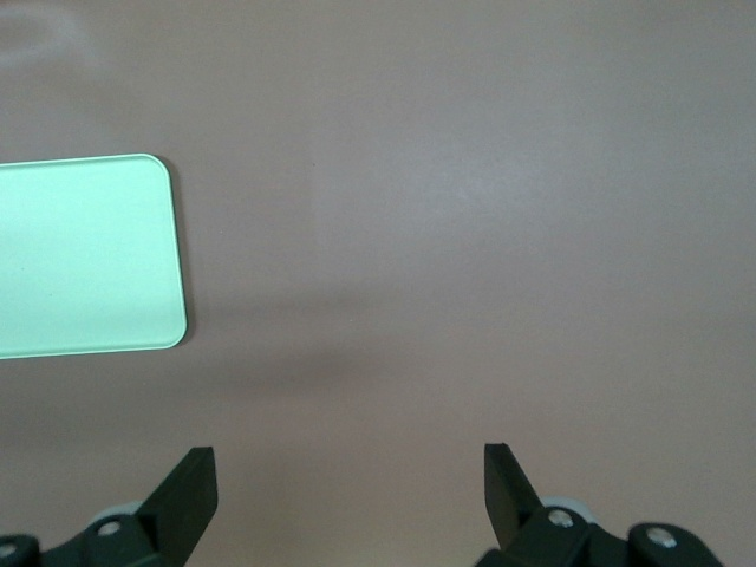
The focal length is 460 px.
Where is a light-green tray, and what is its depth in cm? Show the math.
Pixel: (90, 268)
Edge pixels: (82, 159), (94, 351)
Apparent span = sqrt((94 - 82)^2 + (351 - 159)^2) = 192 px
Real span ≈ 26.6 cm
Depth = focal length * real span / apparent span = 460 * 26.6 / 192 = 63.7 cm
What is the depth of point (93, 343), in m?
0.642
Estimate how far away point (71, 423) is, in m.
0.665
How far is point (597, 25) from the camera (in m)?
0.583
